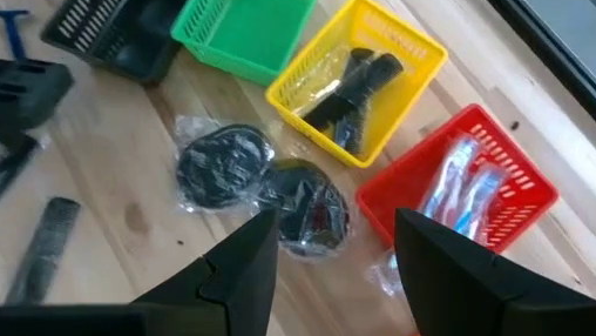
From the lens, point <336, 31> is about 15.1 inches away.
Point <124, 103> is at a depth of 15.4 inches.
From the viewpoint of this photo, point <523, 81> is 16.7 inches away.
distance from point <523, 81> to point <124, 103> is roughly 17.3 inches
